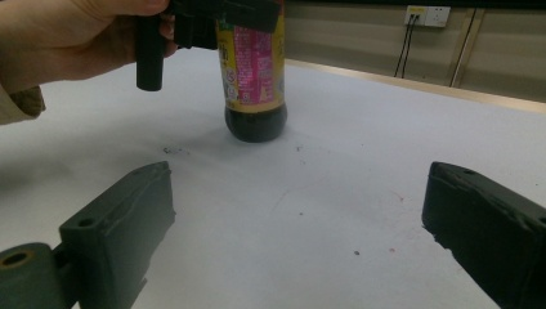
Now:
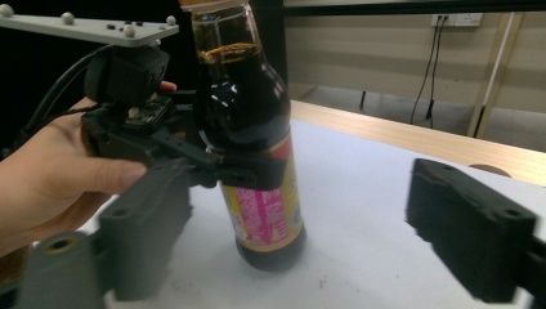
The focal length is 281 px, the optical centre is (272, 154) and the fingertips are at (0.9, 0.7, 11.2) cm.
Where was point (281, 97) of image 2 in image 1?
out of view
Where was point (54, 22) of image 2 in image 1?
out of view
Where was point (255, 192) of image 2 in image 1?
[251, 39]
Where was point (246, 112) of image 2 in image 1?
out of view
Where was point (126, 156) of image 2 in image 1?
out of view
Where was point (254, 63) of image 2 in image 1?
out of view
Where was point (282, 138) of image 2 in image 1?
out of view
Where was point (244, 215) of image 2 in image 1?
[238, 68]
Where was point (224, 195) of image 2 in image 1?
[222, 51]
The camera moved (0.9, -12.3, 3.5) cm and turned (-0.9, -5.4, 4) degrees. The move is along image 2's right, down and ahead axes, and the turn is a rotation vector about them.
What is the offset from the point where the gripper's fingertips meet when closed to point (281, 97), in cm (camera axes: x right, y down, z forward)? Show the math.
Match in image 1: out of view, so can't triangulate
Depth ≈ 17.4 cm
Right of the camera = (x − centre x) × depth ÷ focal length = (281 − 272) × 17.4 ÷ 281 = 0.6 cm
Down from the camera = (y − centre y) × depth ÷ focal length = (97 − 154) × 17.4 ÷ 281 = -3.5 cm
From the fingertips = (right, down, depth) − fingertips = (0.6, -3.5, 17.4) − (0.9, 0.7, 11.2) = (-0.3, -4.2, 6.2) cm
Between the fingers? no
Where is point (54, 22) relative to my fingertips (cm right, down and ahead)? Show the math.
Match in image 1: out of view, so can't triangulate
Depth ≈ 14.8 cm
Right of the camera = (x − centre x) × depth ÷ focal length = (54 − 272) × 14.8 ÷ 281 = -11.5 cm
Down from the camera = (y − centre y) × depth ÷ focal length = (22 − 154) × 14.8 ÷ 281 = -7.0 cm
From the fingertips = (right, down, depth) − fingertips = (-11.5, -7.0, 14.8) − (0.9, 0.7, 11.2) = (-12.4, -7.7, 3.6) cm
Between the fingers? no
